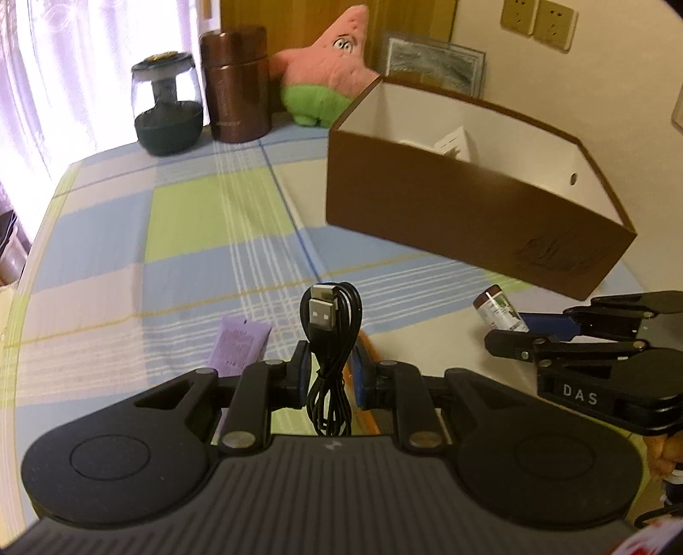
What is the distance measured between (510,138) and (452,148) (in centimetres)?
12.1

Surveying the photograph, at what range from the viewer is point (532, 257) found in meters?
0.290

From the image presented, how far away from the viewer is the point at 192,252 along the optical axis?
322mm

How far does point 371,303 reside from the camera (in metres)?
0.295

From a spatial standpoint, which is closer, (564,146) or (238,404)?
(238,404)

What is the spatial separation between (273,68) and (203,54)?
0.433 ft

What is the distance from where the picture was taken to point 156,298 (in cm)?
28.0

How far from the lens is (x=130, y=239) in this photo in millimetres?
328

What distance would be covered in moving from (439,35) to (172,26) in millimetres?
1078

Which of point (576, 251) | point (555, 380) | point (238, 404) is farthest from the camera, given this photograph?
point (576, 251)

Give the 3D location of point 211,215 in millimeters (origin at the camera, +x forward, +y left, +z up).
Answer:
(363, 145, 67)

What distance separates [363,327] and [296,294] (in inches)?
2.80

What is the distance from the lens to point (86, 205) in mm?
364

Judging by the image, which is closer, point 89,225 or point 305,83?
point 89,225

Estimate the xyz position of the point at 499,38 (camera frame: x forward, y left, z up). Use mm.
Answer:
(444, -337, 467)

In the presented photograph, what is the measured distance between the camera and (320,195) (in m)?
0.397

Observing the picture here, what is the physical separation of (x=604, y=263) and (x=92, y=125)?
5.625ft

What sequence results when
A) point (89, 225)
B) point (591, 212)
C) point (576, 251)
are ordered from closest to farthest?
point (591, 212), point (576, 251), point (89, 225)

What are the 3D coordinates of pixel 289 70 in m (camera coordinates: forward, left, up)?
(0.459, 0.072, 0.340)

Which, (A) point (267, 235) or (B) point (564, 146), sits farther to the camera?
(B) point (564, 146)

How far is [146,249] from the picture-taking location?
1.046 ft

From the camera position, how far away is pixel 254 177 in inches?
16.52

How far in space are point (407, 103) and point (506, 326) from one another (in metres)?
0.391
